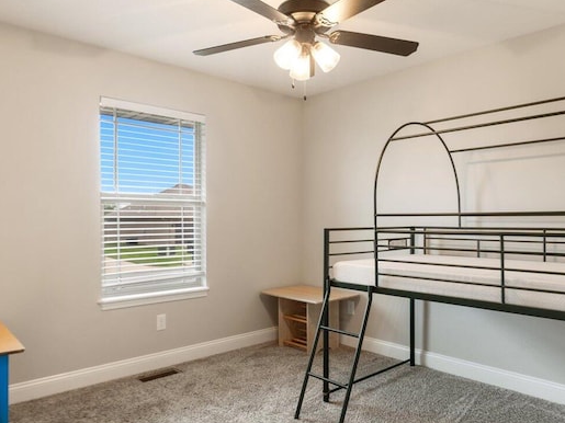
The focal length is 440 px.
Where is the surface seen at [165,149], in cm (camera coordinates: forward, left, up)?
(341, 89, 47)

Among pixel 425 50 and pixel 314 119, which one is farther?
pixel 314 119

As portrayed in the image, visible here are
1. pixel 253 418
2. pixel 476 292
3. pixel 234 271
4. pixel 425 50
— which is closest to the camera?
pixel 476 292

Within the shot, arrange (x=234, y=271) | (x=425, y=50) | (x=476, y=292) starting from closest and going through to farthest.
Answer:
(x=476, y=292) → (x=425, y=50) → (x=234, y=271)

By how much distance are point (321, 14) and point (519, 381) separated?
98.5 inches

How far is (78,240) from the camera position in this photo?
2943 millimetres

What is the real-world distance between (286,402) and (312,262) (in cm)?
166

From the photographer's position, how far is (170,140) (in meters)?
3.44

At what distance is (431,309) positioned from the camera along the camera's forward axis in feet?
10.6

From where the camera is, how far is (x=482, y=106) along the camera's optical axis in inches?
118

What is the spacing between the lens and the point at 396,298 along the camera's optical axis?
11.4 feet

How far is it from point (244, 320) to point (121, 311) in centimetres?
108

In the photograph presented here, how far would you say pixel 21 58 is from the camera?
273 centimetres

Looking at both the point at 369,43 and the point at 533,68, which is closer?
the point at 369,43

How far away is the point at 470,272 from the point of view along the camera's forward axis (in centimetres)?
208

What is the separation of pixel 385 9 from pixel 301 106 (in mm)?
1854

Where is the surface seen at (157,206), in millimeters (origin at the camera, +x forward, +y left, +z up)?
(3366, 939, 37)

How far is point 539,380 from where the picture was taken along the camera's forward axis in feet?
8.80

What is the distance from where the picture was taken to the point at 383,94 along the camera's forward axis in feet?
11.7

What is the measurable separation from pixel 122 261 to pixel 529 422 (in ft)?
8.96

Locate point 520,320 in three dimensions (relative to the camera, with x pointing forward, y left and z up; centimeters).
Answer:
(277, -152, -70)

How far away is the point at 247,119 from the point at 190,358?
2.02 metres

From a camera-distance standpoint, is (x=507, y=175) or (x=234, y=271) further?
(x=234, y=271)
